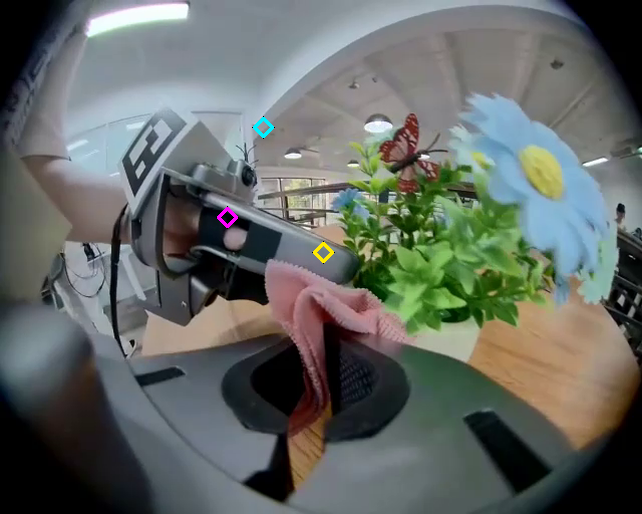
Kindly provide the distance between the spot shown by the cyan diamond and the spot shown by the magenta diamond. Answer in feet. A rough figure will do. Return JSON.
{"estimate_ft": 9}
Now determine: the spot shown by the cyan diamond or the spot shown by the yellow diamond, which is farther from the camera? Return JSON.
{"estimate": "spot shown by the cyan diamond"}
